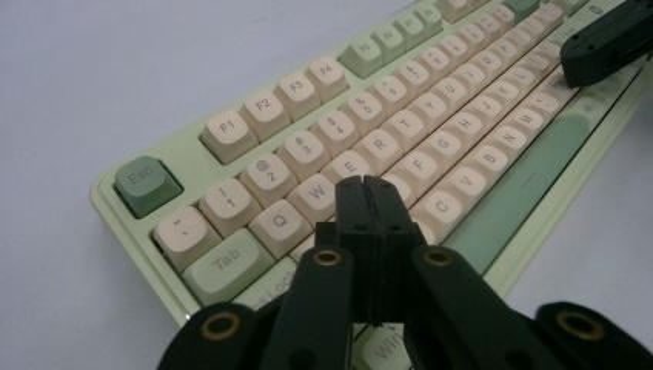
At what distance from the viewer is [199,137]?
146 mm

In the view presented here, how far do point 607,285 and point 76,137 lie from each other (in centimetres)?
27.5

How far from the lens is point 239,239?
0.119 meters

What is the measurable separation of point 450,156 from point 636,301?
0.347 feet

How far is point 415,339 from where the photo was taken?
0.070 m

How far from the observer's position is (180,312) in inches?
4.33

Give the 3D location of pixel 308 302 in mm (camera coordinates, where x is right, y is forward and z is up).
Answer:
(-3, 57, -20)

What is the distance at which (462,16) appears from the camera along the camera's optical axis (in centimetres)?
21.5

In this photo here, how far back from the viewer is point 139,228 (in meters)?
0.122

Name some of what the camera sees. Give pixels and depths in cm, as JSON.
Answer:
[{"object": "keyboard", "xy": [431, 131], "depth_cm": 16.3}]

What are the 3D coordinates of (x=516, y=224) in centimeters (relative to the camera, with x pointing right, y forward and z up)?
(7.8, 13.6, -1.6)

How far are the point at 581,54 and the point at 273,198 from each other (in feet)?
0.544

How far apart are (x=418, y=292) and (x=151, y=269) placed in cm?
9.5

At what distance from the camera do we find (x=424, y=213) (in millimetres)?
133

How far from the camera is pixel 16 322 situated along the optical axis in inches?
5.05

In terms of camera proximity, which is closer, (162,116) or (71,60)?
(162,116)

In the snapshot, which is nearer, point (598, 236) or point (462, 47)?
point (598, 236)

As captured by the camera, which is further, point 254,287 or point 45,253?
point 45,253
